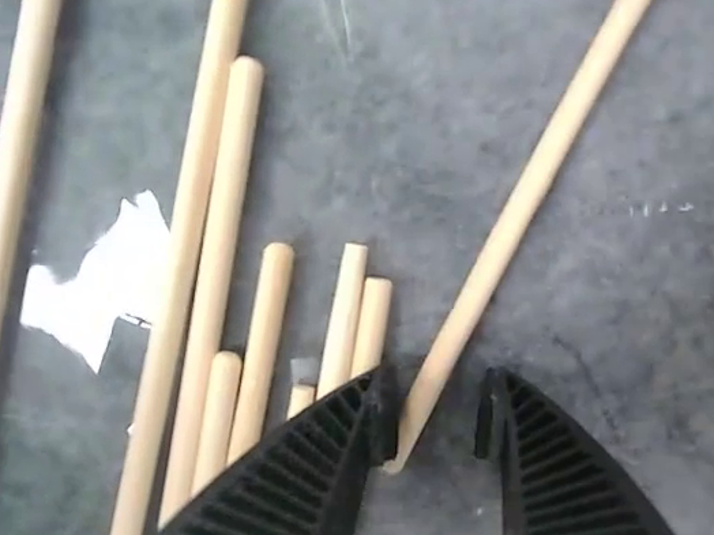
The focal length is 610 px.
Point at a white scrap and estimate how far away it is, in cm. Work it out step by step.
Pixel: (91, 294)
Endpoints: (47, 334), (168, 229)
Apparent size = sqrt((168 - 47)^2 + (334 - 229)^2) = 160 px
True size: about 3.3 cm
Depth = focal length * true size / apparent size = 610 * 3.3 / 160 = 12.6 cm
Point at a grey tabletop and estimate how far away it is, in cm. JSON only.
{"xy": [637, 315], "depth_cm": 12.3}
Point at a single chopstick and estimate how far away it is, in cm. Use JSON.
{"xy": [521, 211], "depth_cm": 11.9}
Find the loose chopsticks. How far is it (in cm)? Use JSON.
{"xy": [202, 247], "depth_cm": 11.9}
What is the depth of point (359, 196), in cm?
12.0
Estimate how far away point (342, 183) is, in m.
0.120
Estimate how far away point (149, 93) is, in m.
0.119
